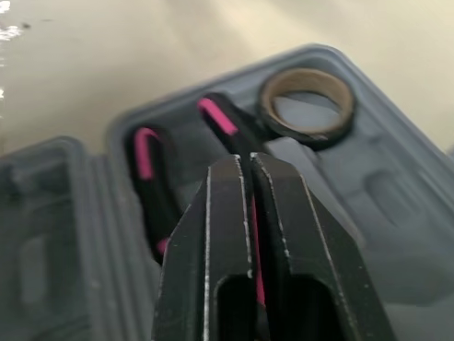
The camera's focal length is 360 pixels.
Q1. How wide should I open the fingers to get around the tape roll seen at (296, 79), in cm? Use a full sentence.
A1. The width across the tape roll seen at (296, 79) works out to 4.1 cm.

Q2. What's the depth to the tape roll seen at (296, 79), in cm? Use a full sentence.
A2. The tape roll seen at (296, 79) has a depth from the camera of 16.3 cm.

